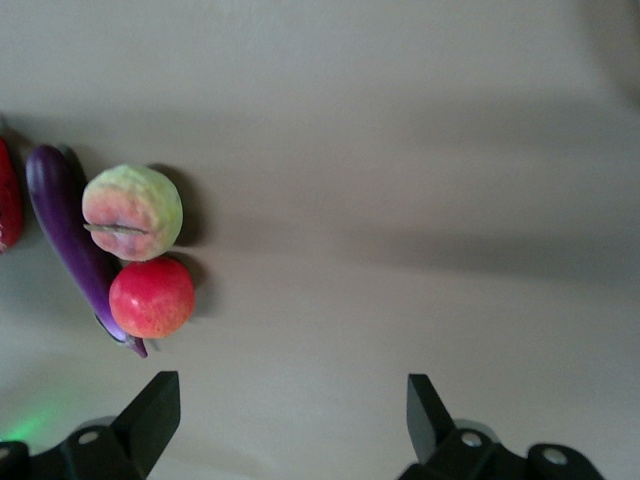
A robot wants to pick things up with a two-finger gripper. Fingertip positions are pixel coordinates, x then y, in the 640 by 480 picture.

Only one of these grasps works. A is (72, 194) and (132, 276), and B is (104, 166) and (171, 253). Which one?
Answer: B

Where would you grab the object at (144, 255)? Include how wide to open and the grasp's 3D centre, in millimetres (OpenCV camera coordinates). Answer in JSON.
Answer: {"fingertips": [[108, 164], [169, 254]], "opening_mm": 90, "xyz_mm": [-158, -26, 332]}

